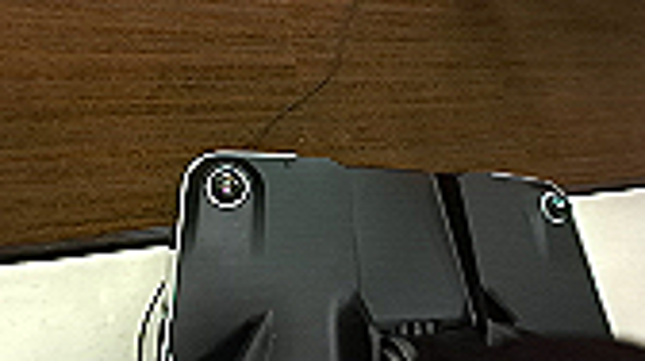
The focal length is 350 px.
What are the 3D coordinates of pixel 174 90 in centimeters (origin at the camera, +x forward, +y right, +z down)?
(76.1, -32.3, -19.8)

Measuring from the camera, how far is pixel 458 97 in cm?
96.9

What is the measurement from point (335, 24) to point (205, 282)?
0.759m

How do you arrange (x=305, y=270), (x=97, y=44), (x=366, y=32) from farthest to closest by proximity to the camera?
(x=366, y=32)
(x=97, y=44)
(x=305, y=270)

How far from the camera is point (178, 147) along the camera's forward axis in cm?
73.5

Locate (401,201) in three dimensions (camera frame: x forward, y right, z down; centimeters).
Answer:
(53.9, 12.2, 3.3)

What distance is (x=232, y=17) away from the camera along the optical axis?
2.763 ft

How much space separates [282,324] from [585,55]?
131.7 cm

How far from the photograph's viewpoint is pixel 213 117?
2.523 feet

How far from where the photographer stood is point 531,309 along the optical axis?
53.1 cm

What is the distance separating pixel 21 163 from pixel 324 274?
0.619 metres

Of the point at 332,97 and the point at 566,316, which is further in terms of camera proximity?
the point at 332,97

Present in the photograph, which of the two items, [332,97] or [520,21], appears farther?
[520,21]

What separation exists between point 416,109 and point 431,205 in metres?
0.440

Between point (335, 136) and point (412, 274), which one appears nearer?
point (412, 274)

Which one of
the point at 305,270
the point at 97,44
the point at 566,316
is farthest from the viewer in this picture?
the point at 97,44

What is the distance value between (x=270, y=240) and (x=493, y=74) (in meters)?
0.899

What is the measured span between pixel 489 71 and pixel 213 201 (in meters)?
0.927

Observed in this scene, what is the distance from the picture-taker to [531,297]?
0.537m

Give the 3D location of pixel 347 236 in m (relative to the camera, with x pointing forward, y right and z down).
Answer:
(0.470, 0.034, 0.075)

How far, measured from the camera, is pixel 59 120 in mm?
686

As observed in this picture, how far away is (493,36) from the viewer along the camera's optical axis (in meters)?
1.065

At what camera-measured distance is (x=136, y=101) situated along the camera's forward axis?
0.734m
